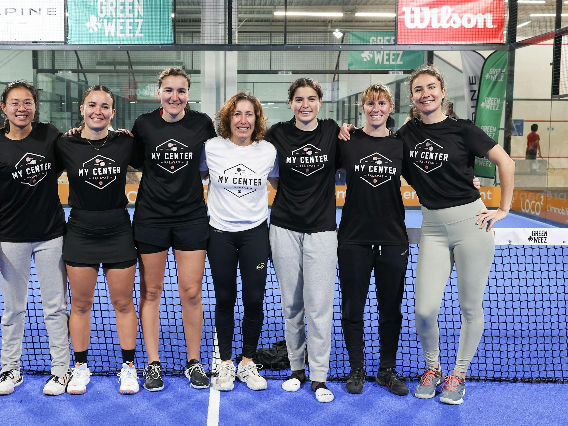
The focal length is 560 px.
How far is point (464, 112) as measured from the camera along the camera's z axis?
11.9 meters

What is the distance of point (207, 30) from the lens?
9.76 meters

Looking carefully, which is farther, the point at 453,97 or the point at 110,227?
the point at 453,97

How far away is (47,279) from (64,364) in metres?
0.55

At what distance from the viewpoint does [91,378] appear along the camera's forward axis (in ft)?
11.5

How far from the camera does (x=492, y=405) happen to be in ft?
10.7

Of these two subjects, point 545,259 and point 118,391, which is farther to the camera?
point 545,259

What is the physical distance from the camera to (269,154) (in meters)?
3.26

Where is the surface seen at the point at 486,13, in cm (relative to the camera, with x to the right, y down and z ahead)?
(353, -350, 994)

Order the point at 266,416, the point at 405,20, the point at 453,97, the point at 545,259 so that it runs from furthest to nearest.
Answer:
the point at 453,97 → the point at 405,20 → the point at 545,259 → the point at 266,416

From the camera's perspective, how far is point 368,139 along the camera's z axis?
3.30 meters

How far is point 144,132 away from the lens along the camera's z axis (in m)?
3.27

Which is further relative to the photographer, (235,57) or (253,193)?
(235,57)

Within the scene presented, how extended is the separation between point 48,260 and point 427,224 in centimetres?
221

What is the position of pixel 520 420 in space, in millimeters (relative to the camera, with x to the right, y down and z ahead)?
(1283, 1128, 3096)

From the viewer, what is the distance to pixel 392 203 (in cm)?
325

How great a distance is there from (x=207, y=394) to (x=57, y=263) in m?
1.18

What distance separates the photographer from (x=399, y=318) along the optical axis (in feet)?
11.1

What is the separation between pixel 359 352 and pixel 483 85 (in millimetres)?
9374

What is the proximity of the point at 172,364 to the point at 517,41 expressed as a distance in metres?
9.57

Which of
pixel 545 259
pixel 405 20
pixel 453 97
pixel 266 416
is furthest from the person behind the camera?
pixel 453 97

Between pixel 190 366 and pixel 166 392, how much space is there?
0.69 ft

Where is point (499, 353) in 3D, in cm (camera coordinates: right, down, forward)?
(154, 100, 406)
